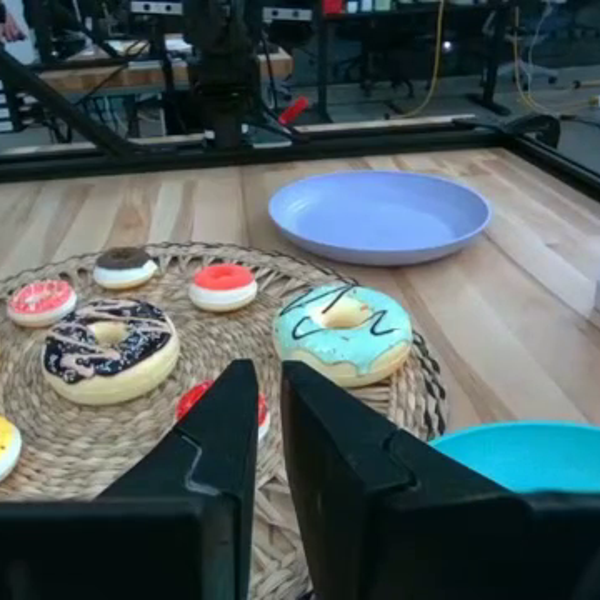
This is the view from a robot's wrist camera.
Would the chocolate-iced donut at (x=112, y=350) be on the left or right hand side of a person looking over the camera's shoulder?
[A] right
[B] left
B
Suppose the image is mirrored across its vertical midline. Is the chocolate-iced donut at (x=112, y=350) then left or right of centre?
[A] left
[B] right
B
